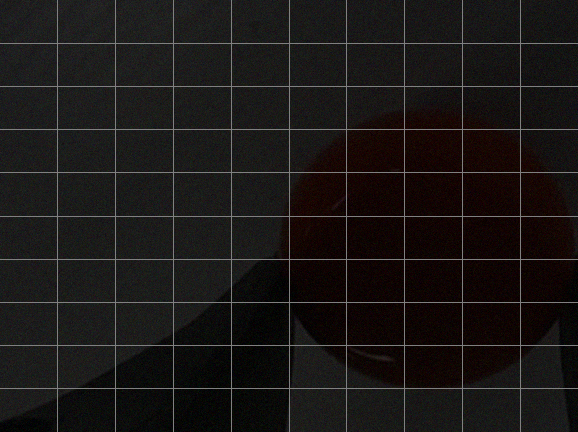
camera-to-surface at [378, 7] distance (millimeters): 149
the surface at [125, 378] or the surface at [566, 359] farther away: surface at [566, 359]
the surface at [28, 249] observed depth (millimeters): 180
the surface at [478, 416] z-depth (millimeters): 174
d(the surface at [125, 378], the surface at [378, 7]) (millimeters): 85
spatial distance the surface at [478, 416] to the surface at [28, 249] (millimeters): 101
